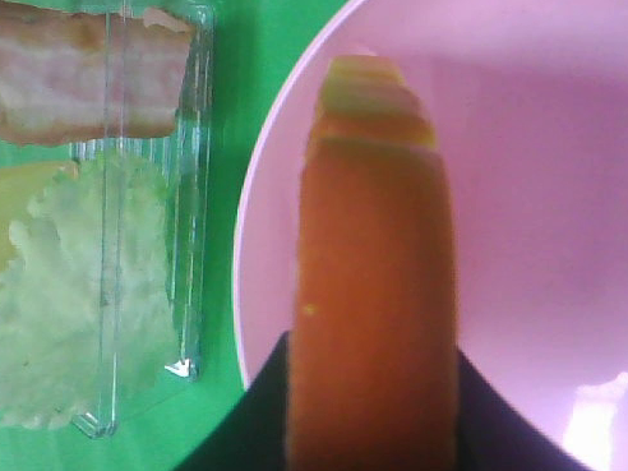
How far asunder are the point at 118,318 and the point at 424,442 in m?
0.197

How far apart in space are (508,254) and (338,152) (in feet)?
0.379

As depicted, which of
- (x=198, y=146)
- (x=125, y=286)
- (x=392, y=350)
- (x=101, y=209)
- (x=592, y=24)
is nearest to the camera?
(x=392, y=350)

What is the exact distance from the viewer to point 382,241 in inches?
2.88

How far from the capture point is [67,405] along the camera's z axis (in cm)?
25.0

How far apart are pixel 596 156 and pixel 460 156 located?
39mm

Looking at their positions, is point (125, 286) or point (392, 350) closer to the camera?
point (392, 350)

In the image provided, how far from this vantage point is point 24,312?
211 millimetres

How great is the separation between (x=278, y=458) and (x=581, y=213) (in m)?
0.119

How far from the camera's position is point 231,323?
279 mm

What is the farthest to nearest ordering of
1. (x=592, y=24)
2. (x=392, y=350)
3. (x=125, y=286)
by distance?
1. (x=125, y=286)
2. (x=592, y=24)
3. (x=392, y=350)

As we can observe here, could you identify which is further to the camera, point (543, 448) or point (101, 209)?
point (101, 209)

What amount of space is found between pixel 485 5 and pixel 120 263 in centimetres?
15.7

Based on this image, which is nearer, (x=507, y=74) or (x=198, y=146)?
(x=507, y=74)

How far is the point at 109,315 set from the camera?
24.4 cm

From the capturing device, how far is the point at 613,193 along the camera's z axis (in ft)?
0.521

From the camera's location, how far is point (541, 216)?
0.172m

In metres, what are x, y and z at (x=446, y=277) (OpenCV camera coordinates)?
(0.015, 0.005, 0.074)

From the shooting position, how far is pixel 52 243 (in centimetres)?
21.4

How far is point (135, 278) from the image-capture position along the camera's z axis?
0.833 ft

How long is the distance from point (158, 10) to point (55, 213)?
0.082 meters

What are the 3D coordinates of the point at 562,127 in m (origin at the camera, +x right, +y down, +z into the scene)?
(0.066, -0.029, 0.166)

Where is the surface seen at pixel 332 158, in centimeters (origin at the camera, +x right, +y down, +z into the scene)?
(0.2, -0.9, 7.6)
